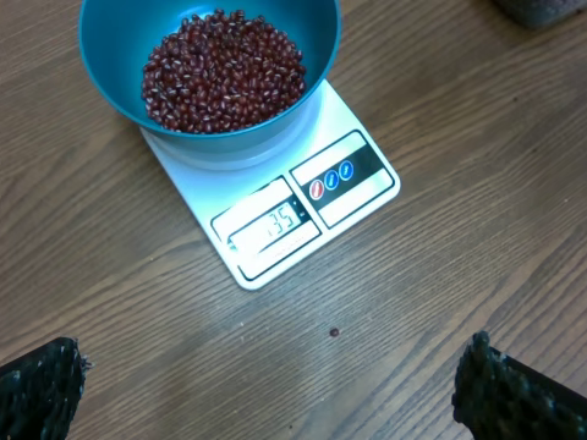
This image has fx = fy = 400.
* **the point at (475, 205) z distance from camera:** 335 millimetres
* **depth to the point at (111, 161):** 330 millimetres
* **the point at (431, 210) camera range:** 332 millimetres
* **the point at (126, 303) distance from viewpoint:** 299 millimetres
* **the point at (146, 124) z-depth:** 229 millimetres
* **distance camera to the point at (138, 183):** 326 millimetres
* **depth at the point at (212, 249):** 314 millimetres
